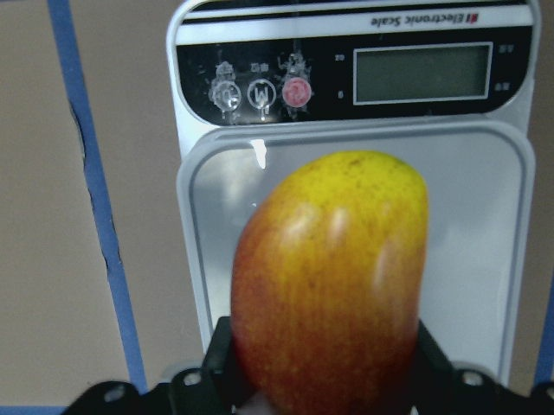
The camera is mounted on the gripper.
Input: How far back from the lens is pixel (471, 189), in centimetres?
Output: It's 16.9 cm away.
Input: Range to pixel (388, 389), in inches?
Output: Looks like 5.2 in.
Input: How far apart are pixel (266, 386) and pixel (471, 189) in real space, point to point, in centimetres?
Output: Close to 11.4 cm.
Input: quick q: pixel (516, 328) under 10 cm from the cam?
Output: no
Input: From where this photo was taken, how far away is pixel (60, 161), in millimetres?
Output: 200 mm or so.
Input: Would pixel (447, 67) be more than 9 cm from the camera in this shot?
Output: yes
